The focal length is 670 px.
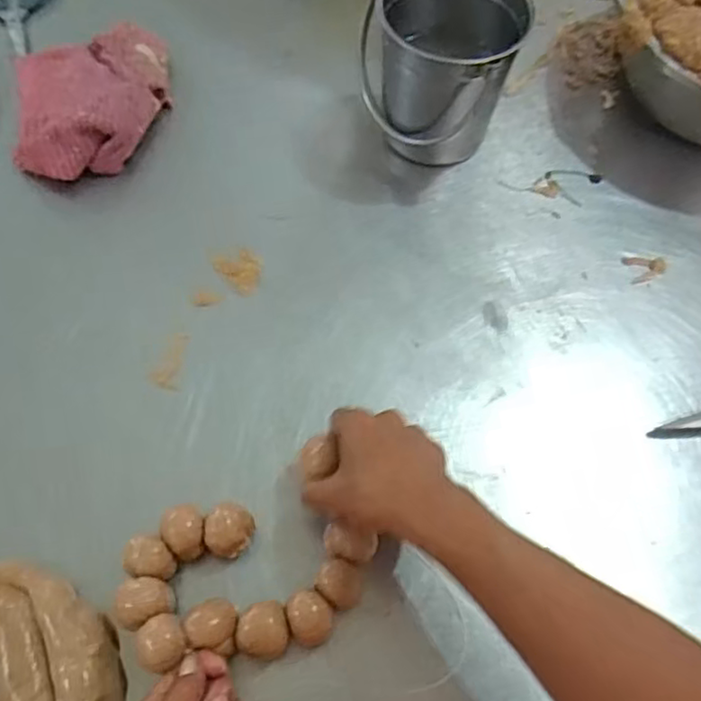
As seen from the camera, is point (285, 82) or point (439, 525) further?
point (285, 82)

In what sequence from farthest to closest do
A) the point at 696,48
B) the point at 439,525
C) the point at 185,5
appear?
the point at 185,5
the point at 696,48
the point at 439,525

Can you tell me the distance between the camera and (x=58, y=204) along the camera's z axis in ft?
2.082

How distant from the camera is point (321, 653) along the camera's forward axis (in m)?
0.474

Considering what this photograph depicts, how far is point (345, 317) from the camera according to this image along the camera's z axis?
592mm

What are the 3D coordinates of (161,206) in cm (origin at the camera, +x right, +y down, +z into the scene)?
(-17.8, -13.5, 63.5)

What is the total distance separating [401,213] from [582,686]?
0.448 m

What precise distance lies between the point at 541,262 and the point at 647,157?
8.51 inches

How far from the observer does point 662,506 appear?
52.4 centimetres

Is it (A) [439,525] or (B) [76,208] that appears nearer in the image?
(A) [439,525]

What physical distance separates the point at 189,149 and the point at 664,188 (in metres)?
0.505

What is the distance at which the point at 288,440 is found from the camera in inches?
20.89

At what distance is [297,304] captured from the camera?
23.36 inches

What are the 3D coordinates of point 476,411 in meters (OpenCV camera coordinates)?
(0.105, 0.051, 0.553)

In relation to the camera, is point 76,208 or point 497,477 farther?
point 76,208

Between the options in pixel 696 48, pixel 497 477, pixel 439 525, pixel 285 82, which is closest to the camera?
pixel 439 525

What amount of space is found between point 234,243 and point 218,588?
30.7 centimetres

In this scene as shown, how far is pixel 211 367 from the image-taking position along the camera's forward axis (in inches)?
21.85

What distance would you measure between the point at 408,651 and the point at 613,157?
55.1 cm

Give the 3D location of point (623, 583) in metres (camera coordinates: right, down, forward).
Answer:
(0.209, 0.179, 0.504)

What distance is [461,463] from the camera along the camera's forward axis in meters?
0.533

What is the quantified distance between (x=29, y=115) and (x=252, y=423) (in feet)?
1.210

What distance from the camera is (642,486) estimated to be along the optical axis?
53.2 cm
